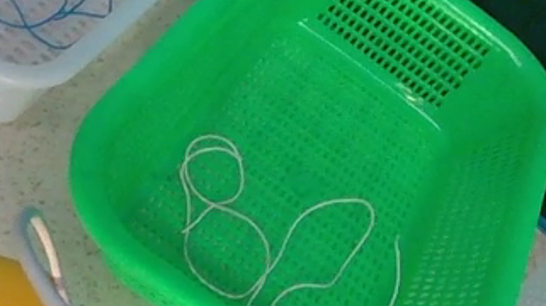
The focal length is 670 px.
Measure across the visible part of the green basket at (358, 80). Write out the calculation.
Actual size ~ 26.3 cm
Edge pixels: (157, 45), (517, 292)
Apparent size = sqrt((517 - 157)**2 + (292 - 45)**2) = 437 px
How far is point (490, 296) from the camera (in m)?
0.400
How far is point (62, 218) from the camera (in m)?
0.427
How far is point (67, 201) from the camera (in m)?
0.434
